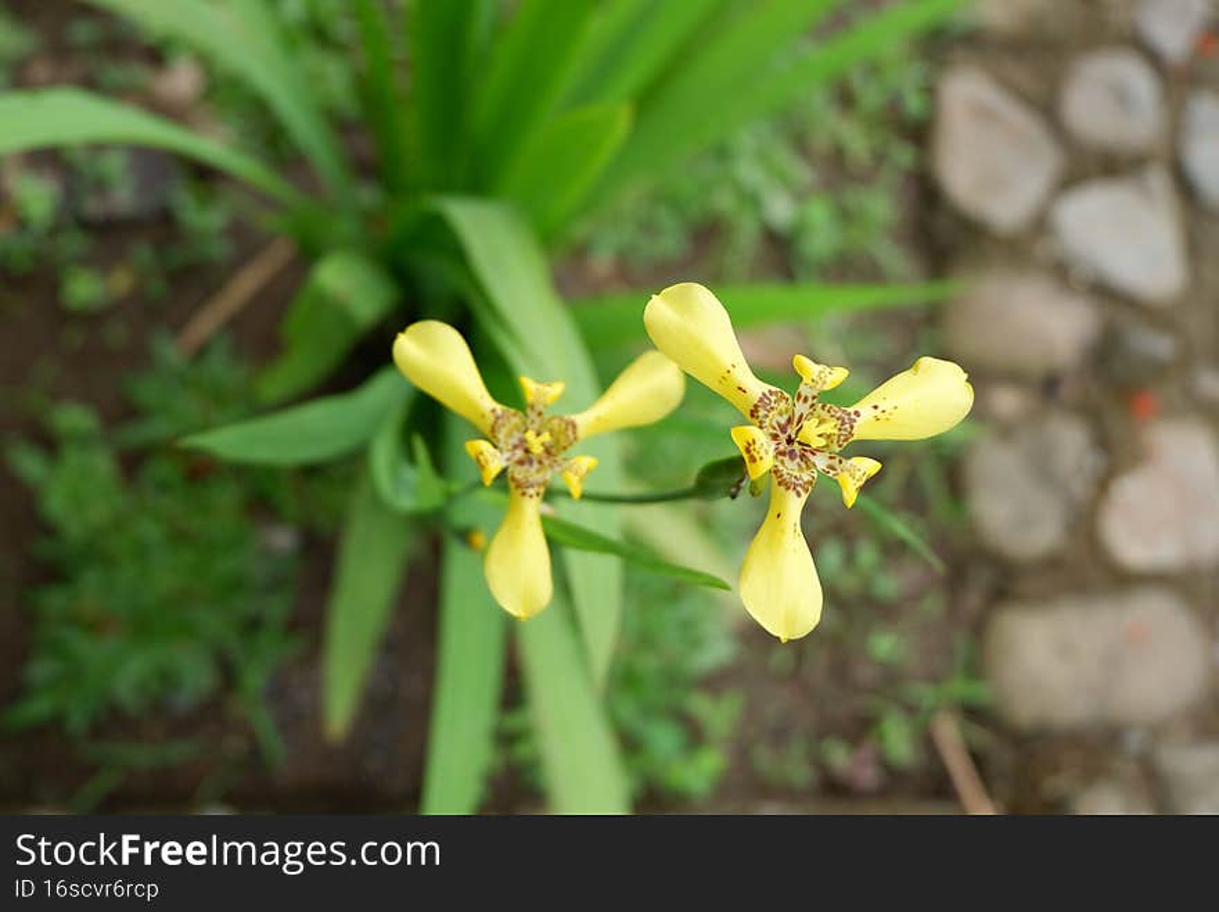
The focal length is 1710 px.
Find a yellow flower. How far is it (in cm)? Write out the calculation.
Position in the image: (797, 438)
Edge pixels: (700, 286), (819, 618)
Size in pixels = sqrt((819 - 700)^2 + (618 - 286)^2) = 353 px
True size: about 6.2 cm
Distance from the camera = focal length * true size / size in pixels = 1710 * 6.2 / 353 = 30.0 cm
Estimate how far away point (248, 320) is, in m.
0.538
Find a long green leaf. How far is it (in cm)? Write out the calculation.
Position in the image: (546, 355)
Edge pixels: (492, 205), (604, 679)
Size in pixels = sqrt((604 - 492)^2 + (679 - 205)^2) = 487 px
True size: about 11.3 cm
Distance from the camera = focal length * true size / size in pixels = 1710 * 11.3 / 487 = 39.7 cm
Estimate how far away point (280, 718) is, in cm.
52.6
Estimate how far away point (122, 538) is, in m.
0.512
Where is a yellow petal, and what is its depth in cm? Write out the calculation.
Position in the image: (781, 571)
Edge pixels: (776, 484), (784, 641)
Size in pixels = sqrt((784 - 776)^2 + (641 - 484)^2) = 157 px
True size: about 2.7 cm
Distance from the camera = focal length * true size / size in pixels = 1710 * 2.7 / 157 = 29.4 cm
